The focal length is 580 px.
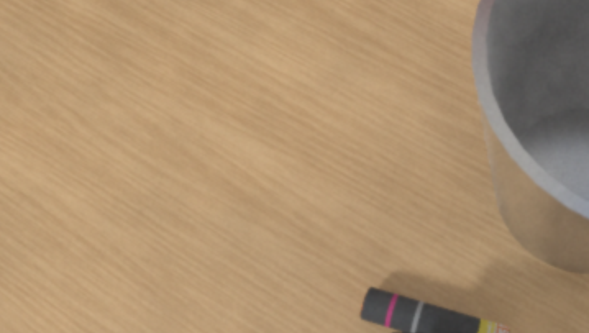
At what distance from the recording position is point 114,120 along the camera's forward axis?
22.6 cm

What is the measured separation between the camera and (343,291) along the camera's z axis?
0.594ft

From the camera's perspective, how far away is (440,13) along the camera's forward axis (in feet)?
0.704

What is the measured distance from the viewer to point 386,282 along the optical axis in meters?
0.179

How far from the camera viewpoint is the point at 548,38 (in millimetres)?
155

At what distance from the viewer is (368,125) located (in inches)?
7.98

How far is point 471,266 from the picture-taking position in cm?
17.5
